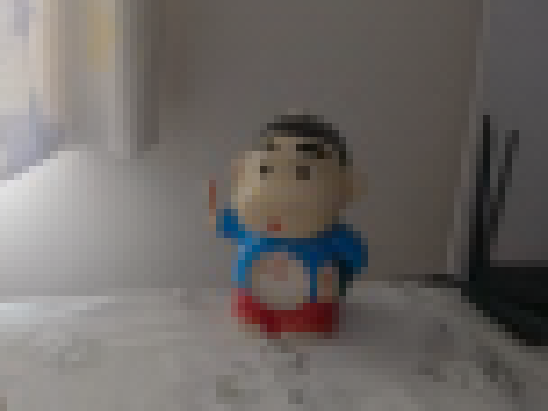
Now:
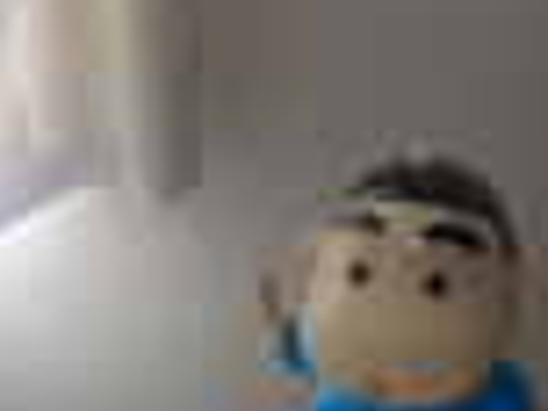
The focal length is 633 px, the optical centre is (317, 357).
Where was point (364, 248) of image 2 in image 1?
[266, 158]
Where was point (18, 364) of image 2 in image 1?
[12, 283]
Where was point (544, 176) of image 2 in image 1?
[393, 136]
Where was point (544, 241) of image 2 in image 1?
[395, 181]
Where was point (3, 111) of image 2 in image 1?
[27, 92]
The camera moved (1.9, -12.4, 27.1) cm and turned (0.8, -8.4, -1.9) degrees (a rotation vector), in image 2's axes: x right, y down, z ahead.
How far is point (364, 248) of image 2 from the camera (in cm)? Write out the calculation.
Same point in image 1: (266, 158)
Lens distortion: too large to triangulate
Estimated depth: about 28.6 cm
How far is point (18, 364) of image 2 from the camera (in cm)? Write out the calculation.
Same point in image 1: (12, 283)
Lens distortion: too large to triangulate
Estimated depth: about 68.7 cm
